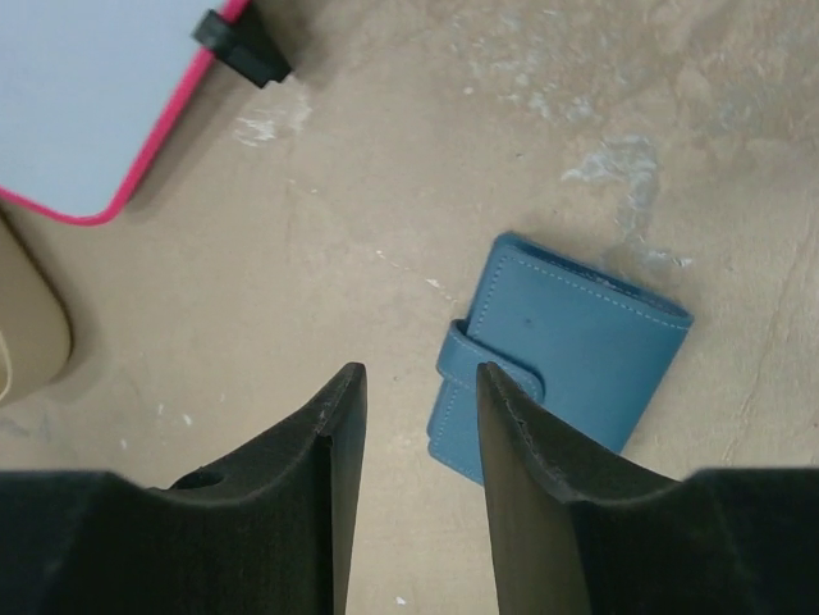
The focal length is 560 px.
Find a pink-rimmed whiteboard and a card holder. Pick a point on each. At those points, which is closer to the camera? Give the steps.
Pink-rimmed whiteboard: at (33, 90), depth ≈ 23.2 cm
Card holder: at (584, 336), depth ≈ 20.2 cm
Compare the depths: 20.2 < 23.2
Answer: card holder
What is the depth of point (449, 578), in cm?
29.2
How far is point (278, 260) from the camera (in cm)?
27.1
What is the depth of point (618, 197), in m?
0.201
